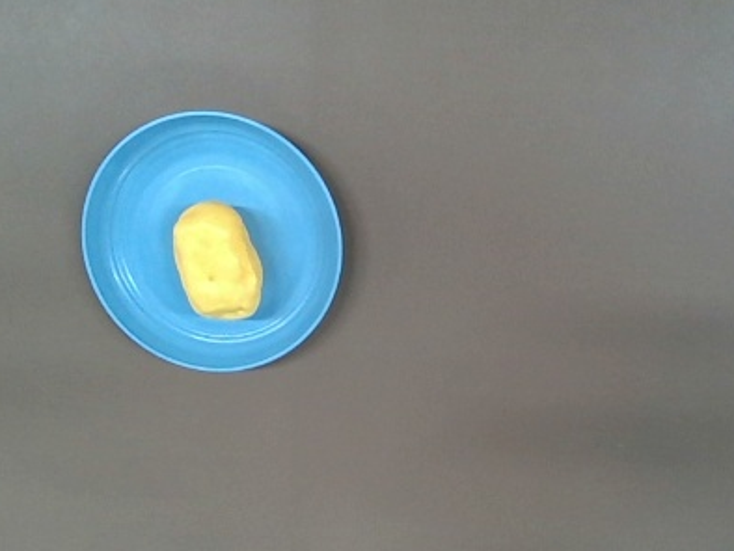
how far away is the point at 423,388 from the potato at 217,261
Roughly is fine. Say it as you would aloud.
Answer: Eight inches
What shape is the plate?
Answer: The plate is round with a raised rim.
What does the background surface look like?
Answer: A plain grey-brown surface
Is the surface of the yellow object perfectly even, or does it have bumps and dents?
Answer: It is slightly lumpy, with some bumps and small dents.
